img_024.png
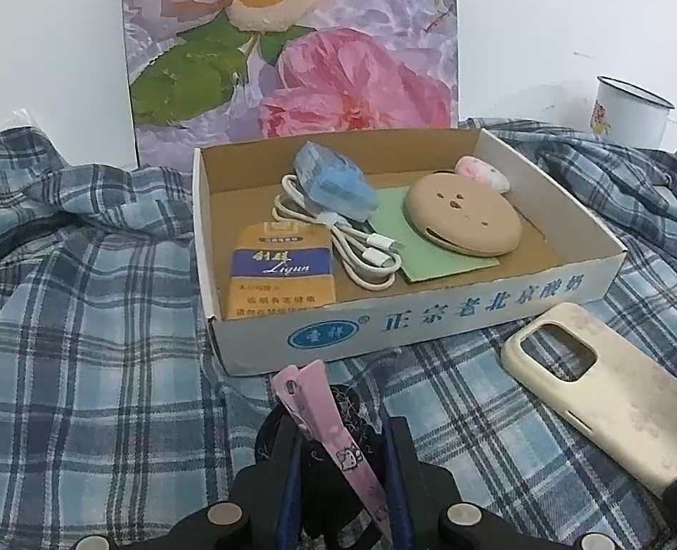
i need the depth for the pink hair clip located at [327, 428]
roughly 10.4 cm

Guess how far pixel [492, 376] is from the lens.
roughly 20.7 cm

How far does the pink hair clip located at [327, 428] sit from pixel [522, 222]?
roughly 26.7 cm

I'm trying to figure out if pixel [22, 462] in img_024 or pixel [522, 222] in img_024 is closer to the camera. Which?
pixel [22, 462] in img_024

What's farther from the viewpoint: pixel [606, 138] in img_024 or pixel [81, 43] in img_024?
pixel [606, 138] in img_024

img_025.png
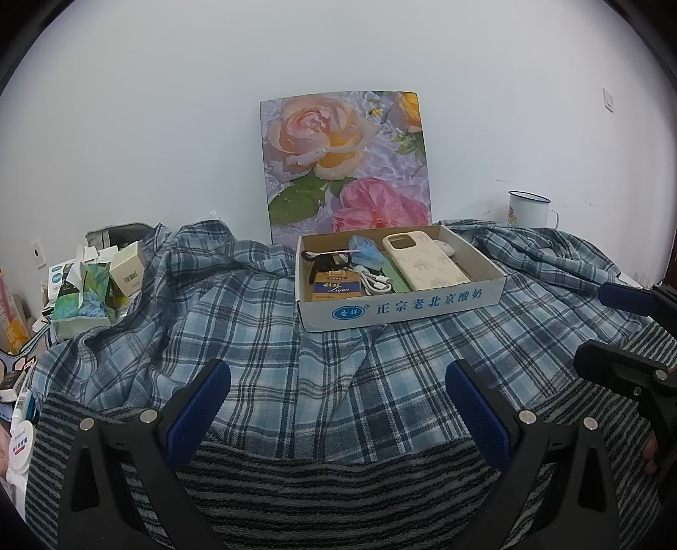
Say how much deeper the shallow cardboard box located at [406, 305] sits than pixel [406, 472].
roughly 13.8 cm

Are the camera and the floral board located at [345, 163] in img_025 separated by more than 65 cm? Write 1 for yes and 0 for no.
0

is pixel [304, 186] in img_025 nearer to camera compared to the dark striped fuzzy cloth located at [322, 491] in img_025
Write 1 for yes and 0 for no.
0

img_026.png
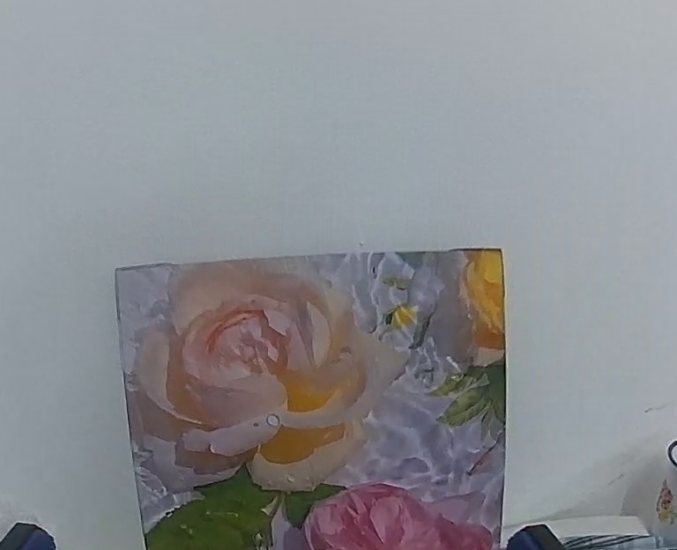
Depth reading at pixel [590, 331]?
roughly 49.0 cm

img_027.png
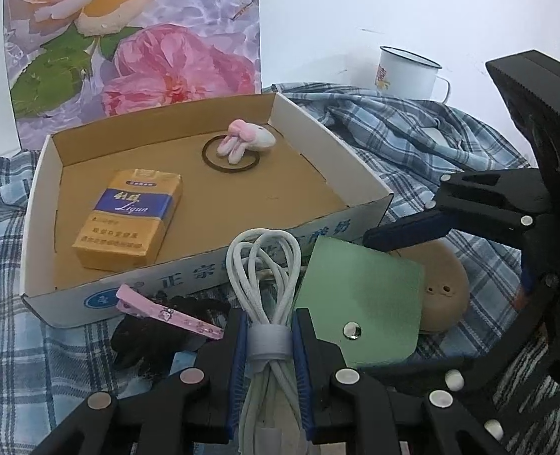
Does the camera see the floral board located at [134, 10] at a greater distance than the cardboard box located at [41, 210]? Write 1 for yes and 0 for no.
1

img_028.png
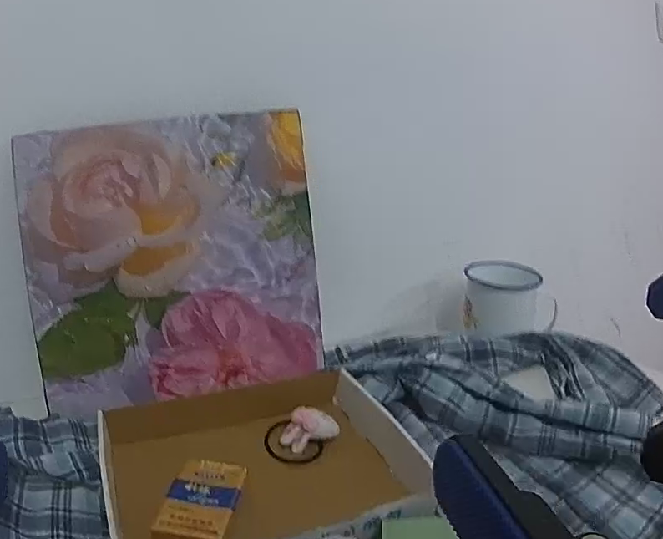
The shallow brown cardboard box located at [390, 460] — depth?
roughly 43.1 cm

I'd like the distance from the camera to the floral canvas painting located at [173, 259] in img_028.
roughly 49.1 cm

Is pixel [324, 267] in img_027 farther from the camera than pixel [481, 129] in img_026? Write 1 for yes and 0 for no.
0

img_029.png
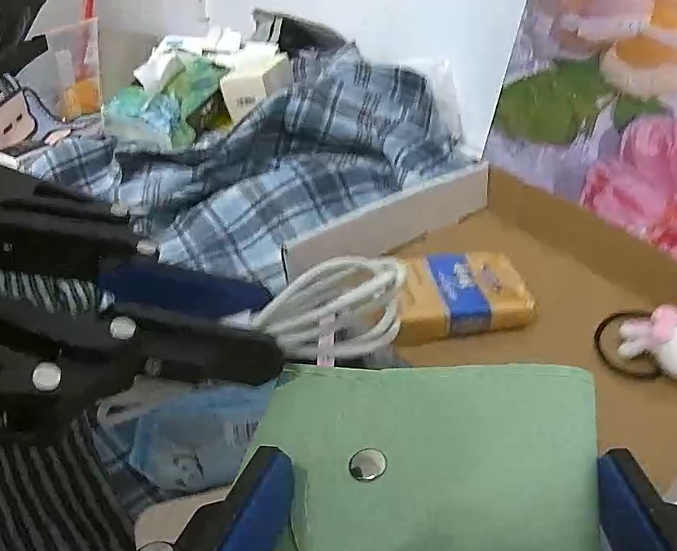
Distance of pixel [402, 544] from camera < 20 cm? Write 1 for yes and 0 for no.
1

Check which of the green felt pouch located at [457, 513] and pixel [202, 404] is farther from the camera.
pixel [202, 404]

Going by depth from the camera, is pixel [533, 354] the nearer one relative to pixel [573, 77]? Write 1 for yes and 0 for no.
1

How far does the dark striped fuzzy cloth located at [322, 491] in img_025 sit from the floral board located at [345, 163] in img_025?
roughly 45.4 cm

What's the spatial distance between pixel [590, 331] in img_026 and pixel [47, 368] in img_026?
roughly 49.2 cm

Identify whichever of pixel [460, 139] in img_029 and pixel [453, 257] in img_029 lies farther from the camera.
pixel [460, 139] in img_029

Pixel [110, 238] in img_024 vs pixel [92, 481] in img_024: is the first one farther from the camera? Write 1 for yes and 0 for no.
1

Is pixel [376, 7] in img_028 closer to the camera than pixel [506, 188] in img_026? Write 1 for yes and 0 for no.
0

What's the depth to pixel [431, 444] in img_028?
roughly 46.3 cm

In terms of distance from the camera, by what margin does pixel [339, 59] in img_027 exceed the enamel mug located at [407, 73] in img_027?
roughly 7.8 cm

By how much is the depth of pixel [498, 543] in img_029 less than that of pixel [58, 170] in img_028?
35.3 cm

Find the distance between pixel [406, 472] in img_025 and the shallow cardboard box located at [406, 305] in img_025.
roughly 16.6 cm

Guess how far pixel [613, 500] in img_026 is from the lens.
roughly 54.1 cm

